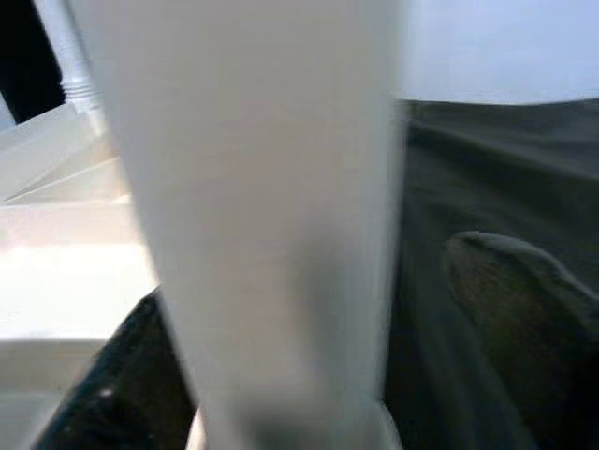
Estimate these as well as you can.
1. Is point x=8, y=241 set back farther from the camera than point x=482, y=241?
Yes.
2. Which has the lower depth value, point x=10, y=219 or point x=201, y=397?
point x=201, y=397
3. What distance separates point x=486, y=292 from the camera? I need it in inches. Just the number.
3.1
